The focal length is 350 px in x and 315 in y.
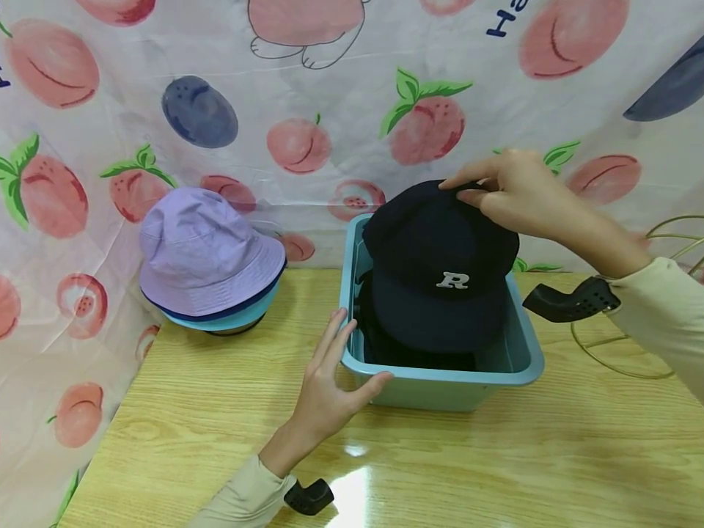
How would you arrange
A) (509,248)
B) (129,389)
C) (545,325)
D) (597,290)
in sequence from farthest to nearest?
(545,325) > (129,389) > (509,248) > (597,290)

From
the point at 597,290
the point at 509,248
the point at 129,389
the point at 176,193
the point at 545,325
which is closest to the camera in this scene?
the point at 597,290

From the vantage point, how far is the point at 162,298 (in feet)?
1.695

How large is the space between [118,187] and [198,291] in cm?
24.2

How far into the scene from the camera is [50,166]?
15.27 inches

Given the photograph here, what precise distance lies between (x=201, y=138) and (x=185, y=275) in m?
0.221

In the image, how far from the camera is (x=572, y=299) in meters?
0.304

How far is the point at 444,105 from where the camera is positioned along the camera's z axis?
474mm

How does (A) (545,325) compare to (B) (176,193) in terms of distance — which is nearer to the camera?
(B) (176,193)

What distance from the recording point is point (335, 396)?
38.0 cm

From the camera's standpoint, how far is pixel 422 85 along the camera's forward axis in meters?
0.451

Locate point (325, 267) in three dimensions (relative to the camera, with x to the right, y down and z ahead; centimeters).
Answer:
(-5.8, 0.9, 75.0)

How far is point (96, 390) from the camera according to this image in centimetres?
47.6

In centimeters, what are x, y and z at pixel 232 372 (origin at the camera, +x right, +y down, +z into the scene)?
(-20.0, 20.3, 57.3)

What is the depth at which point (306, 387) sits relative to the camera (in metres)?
0.394

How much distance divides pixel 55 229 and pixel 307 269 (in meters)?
0.452

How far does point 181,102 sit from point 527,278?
0.659 m

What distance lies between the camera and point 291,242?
2.213 ft

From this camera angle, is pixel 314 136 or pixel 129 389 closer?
pixel 314 136

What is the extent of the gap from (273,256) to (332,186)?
0.155 meters

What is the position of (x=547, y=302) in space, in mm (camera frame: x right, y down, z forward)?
(159, 36, 310)

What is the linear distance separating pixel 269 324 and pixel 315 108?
0.414 m

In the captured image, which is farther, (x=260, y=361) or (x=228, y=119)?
(x=260, y=361)
